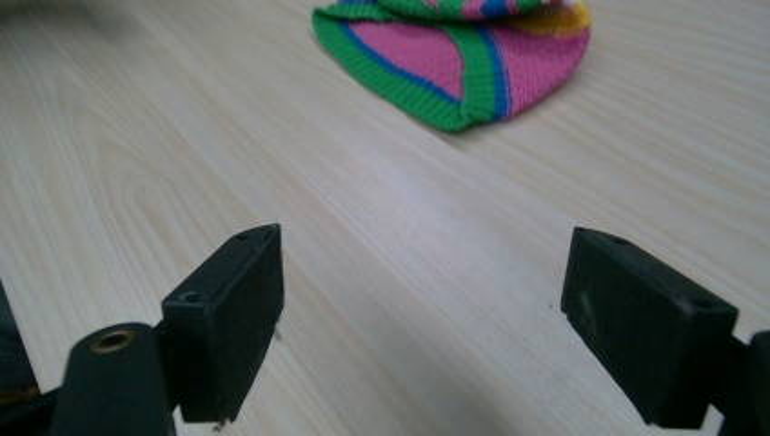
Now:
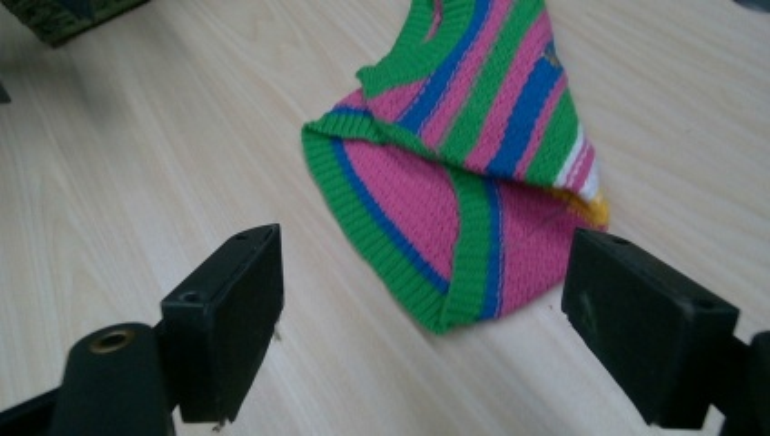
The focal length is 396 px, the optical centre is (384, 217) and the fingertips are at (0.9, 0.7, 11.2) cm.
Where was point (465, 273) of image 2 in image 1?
[475, 87]
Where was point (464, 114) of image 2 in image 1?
out of view
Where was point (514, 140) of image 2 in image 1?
out of view
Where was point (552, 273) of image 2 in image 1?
[551, 76]
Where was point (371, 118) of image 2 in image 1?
[373, 2]
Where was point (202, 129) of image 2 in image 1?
[214, 32]
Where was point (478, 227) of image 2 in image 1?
[480, 60]
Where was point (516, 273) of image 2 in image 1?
[520, 80]
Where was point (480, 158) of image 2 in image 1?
[474, 3]
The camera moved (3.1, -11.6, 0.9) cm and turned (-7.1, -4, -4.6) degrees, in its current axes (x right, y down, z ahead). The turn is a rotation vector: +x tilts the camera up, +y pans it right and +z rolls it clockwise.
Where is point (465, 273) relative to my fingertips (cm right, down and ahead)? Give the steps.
Match in image 1: (475, 87)
Lens distortion: small
Corrected for the turn = (475, 87) rotated by (7.1, 4, 4.6) degrees = (523, 36)
Parallax in y = 36 - 273 = -237 px
Pixels from centre = 36 - 217 = -181 px
Depth = (focal length * move down - pixels from centre * move ahead) / parallax = (396 * (-11.6) - (-181) * 0.9) / (-237) = (-4593.6 - (-162.9)) / (-237) = -4430.7 / (-237) = 18.7 cm
Right of the camera = (x - centre x) * depth / focal length = (465 - 384) * 18.7 / 396 = 3.8 cm
Down from the camera = (y - centre y) * depth / focal length = (273 - 217) * 18.7 / 396 = 2.6 cm
Offset = (right, down, depth) - fingertips = (3.8, 2.6, 18.7) - (0.9, 0.7, 11.2) = (2.9, 1.9, 7.5) cm
Between the fingers? no
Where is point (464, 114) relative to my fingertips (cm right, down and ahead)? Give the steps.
Match in image 1: out of view, so can't triangulate
Depth by eye: about 21.4 cm
Right of the camera = (x - centre x) * depth / focal length = (464 - 384) * 21.4 / 396 = 4.3 cm
Down from the camera = (y - centre y) * depth / focal length = (114 - 217) * 21.4 / 396 = -5.6 cm
Offset = (right, down, depth) - fingertips = (4.3, -5.6, 21.4) - (0.9, 0.7, 11.2) = (3.4, -6.3, 10.2) cm
Between the fingers? no
